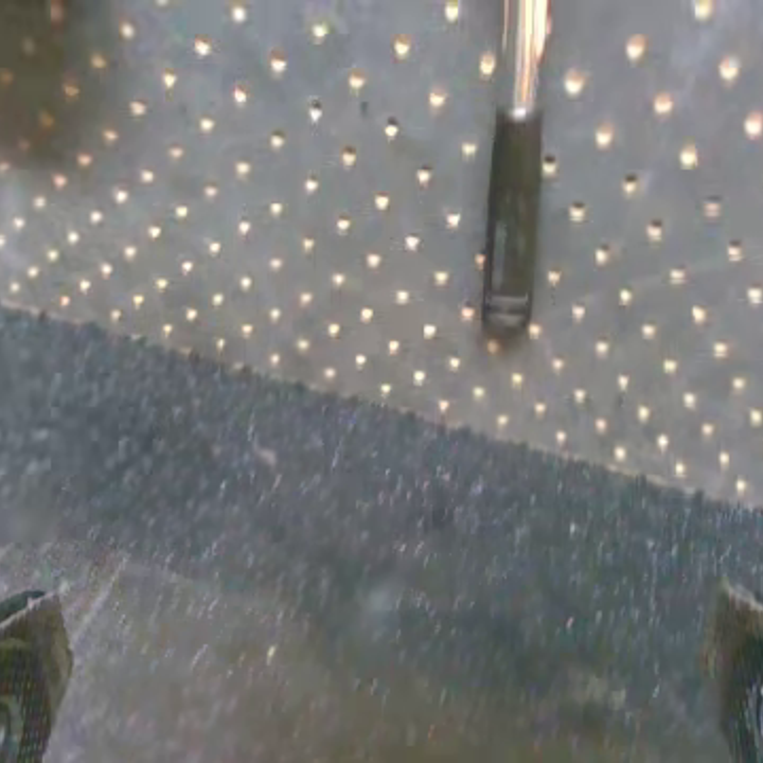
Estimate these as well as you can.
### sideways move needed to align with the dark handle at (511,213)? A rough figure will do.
right: 36 mm

